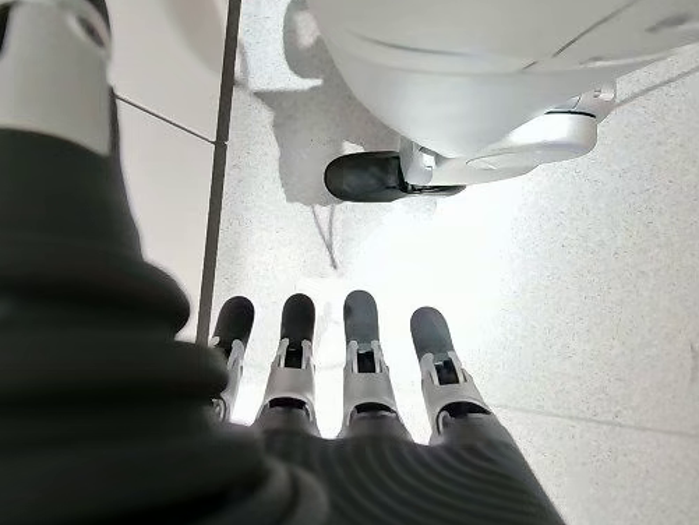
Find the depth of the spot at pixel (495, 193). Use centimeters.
59.3 centimeters

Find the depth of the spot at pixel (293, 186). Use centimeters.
57.3 centimeters

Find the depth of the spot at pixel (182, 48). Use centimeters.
40.6 centimeters

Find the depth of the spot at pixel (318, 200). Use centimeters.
57.5 centimeters

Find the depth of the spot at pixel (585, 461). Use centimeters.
60.8 centimeters

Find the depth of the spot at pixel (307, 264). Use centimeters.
58.0 centimeters

